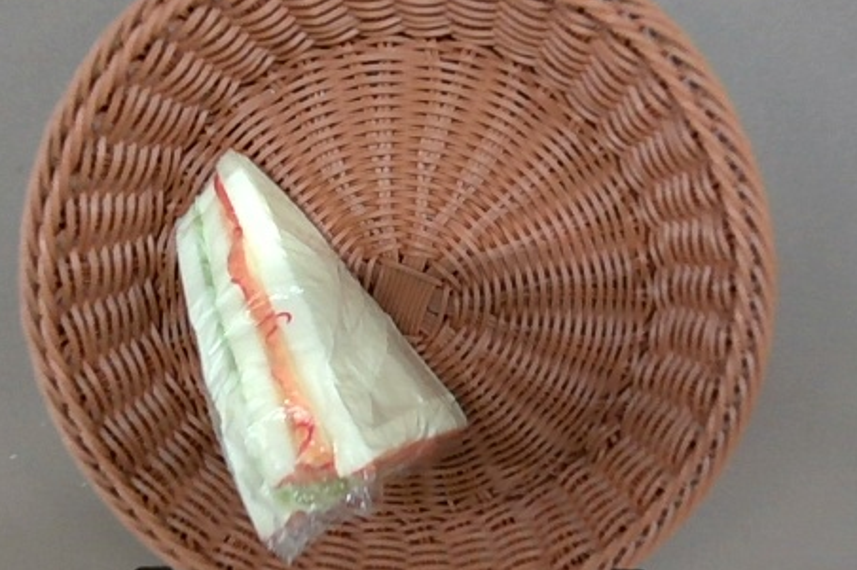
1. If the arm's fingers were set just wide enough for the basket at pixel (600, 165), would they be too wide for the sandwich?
yes
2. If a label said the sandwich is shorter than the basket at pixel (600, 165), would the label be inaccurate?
no
